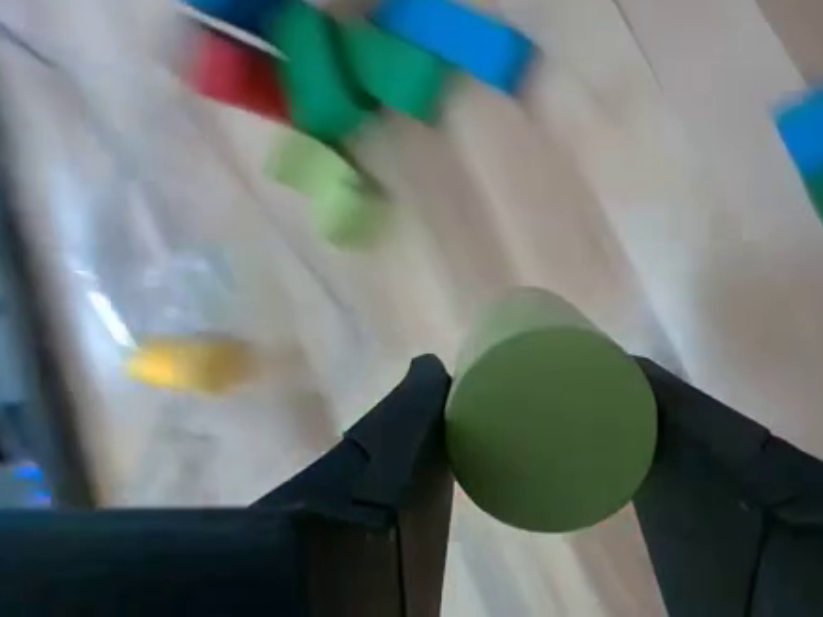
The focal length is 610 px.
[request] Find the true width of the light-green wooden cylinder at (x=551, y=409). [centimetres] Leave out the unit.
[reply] 3.0
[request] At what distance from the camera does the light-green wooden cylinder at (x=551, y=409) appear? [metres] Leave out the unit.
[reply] 0.083
